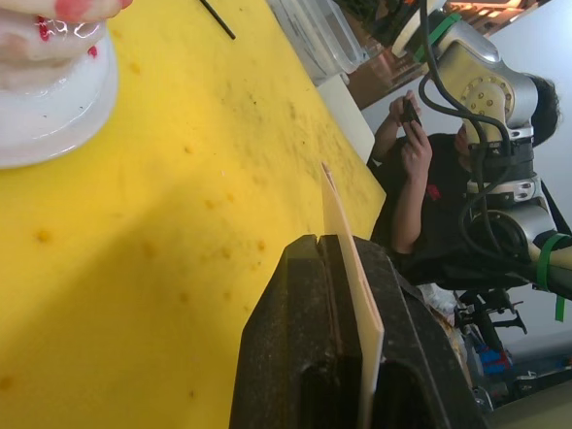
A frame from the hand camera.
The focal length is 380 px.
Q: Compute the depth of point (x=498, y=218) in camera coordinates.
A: approx. 33.8 centimetres
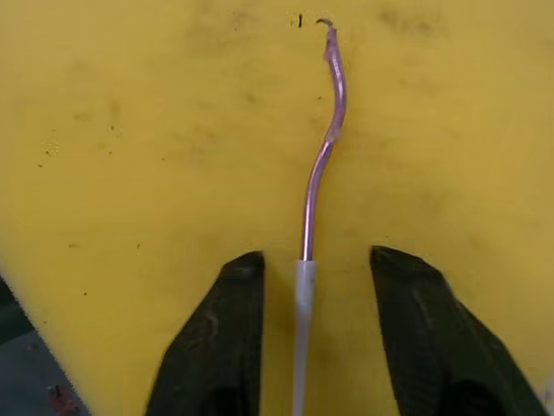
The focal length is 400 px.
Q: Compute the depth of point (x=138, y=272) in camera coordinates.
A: approx. 10.8 centimetres
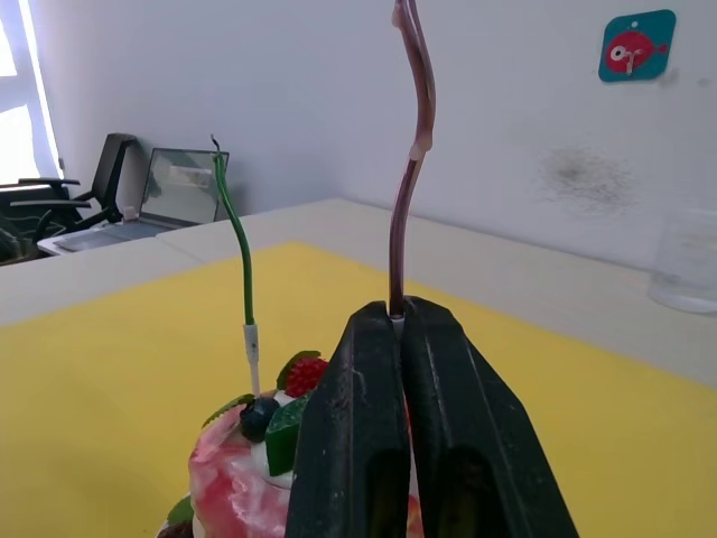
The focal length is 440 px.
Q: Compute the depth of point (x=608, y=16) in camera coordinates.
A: approx. 60.1 centimetres
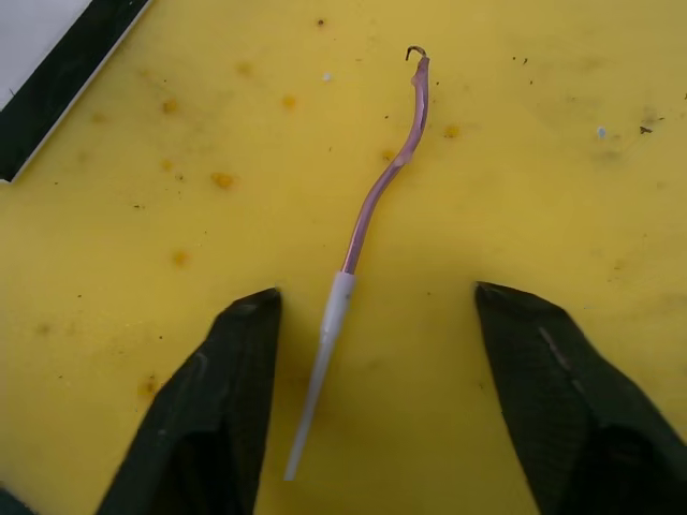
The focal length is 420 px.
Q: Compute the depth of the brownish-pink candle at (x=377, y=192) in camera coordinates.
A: approx. 10.8 centimetres
